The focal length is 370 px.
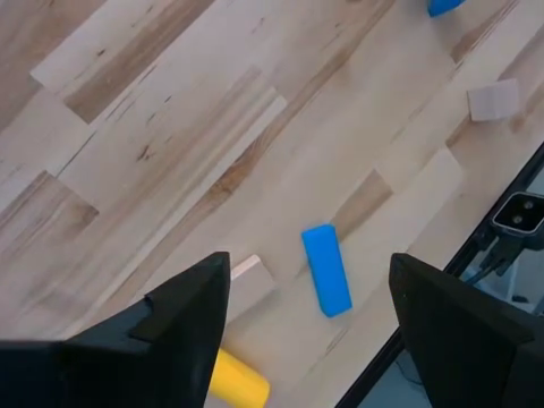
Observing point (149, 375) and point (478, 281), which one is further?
point (478, 281)

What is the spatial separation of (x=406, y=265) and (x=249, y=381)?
0.715ft

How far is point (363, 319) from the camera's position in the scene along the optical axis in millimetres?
336

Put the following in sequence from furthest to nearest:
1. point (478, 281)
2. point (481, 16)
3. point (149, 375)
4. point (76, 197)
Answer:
point (478, 281)
point (481, 16)
point (76, 197)
point (149, 375)

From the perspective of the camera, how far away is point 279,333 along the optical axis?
0.311m

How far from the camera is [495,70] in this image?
13.59 inches

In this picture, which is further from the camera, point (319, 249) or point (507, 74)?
point (507, 74)

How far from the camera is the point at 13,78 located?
228 millimetres

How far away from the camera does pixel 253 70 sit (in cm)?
27.4

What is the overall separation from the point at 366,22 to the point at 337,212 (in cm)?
15.8

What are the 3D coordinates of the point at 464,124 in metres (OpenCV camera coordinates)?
(0.182, -0.076, 0.342)

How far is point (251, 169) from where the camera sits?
0.930ft

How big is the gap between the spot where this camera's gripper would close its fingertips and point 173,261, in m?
0.188

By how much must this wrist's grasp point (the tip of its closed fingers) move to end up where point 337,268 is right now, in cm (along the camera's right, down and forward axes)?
(4.1, 3.4, 19.7)

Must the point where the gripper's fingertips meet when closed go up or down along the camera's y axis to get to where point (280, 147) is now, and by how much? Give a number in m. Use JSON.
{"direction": "up", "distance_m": 0.064}

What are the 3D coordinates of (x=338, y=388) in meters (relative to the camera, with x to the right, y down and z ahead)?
(0.062, 0.173, 0.339)

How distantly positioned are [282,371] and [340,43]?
0.915ft

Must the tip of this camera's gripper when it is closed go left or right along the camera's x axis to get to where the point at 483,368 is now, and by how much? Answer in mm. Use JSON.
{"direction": "right", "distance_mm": 26}

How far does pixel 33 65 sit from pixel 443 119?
32.3cm

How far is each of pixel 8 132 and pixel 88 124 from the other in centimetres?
4.6

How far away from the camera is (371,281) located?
333 millimetres

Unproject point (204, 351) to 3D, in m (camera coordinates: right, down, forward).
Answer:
(-0.015, 0.032, 0.080)

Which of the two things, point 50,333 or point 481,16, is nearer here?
point 50,333

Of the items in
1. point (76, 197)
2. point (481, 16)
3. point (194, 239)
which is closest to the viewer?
point (76, 197)

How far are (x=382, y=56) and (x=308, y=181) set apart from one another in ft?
0.404

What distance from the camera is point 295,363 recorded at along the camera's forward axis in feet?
1.052

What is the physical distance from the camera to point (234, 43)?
0.267 meters
